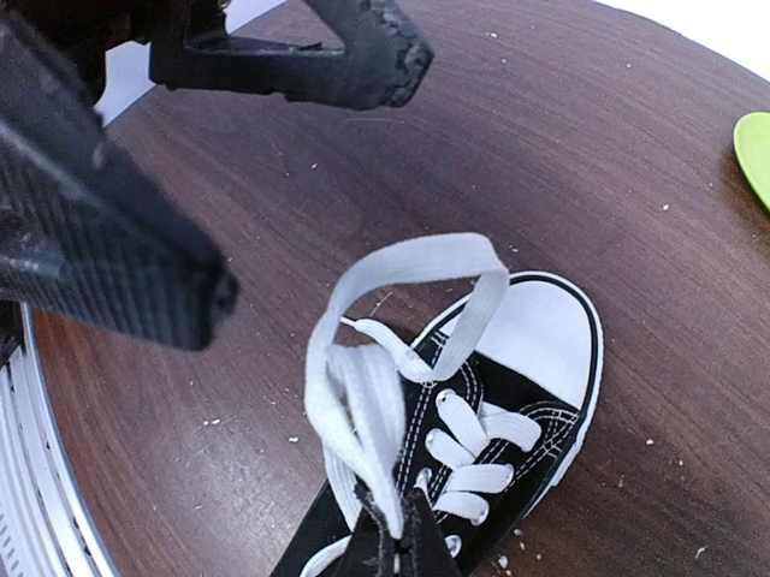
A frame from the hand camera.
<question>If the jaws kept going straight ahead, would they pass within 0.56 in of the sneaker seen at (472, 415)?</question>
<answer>No.</answer>
